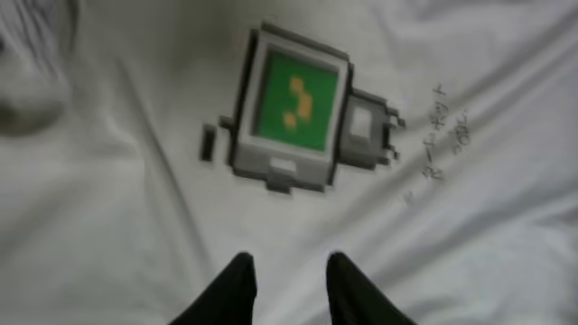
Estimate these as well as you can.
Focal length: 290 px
how far is the white cloth at <461, 242> away from the gripper tips
Options: 535 millimeters | 246 millimeters
=> 246 millimeters
